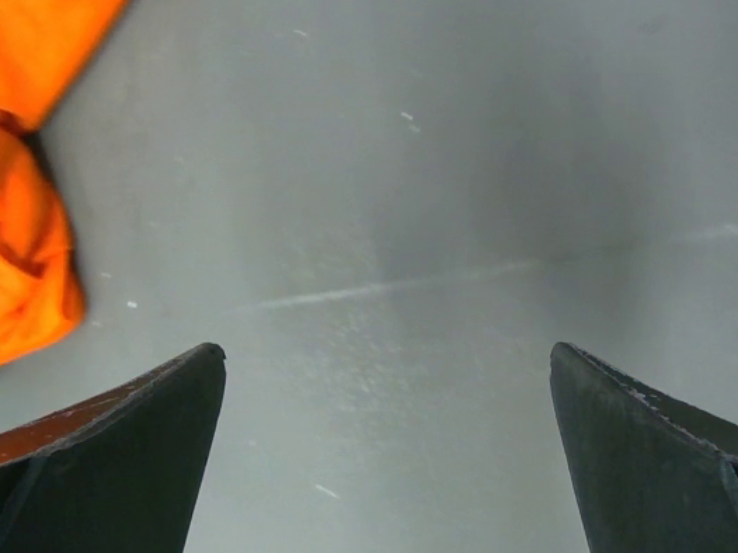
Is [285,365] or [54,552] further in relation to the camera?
[285,365]

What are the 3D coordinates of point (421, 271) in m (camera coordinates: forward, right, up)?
(0.210, 0.020, 0.002)

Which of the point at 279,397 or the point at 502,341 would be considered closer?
the point at 502,341

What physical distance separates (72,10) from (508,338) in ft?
0.714

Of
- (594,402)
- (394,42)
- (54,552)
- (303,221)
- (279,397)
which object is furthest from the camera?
(279,397)

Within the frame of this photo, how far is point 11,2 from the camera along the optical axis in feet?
0.729

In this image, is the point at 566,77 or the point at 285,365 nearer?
the point at 566,77

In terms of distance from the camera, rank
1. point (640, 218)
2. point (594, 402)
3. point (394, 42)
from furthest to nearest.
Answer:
1. point (394, 42)
2. point (640, 218)
3. point (594, 402)

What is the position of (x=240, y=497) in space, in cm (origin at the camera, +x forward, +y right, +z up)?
(27.6, -6.4, -11.0)

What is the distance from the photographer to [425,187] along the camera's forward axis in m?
0.202

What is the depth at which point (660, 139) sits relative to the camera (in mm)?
166

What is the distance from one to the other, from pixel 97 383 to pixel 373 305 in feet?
0.576

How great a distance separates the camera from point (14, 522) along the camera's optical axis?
6.9cm

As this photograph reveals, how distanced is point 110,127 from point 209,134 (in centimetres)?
5.8

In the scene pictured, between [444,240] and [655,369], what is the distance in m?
0.086

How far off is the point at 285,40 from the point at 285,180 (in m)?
0.054

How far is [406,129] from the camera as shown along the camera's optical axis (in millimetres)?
201

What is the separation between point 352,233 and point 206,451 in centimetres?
10.7

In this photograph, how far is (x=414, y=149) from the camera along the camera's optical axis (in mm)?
201

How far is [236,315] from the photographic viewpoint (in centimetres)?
25.2

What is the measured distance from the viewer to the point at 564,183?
18.1 centimetres

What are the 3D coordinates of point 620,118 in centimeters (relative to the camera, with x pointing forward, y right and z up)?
(17.0, 8.0, 5.0)

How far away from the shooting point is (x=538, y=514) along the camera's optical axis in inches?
8.28
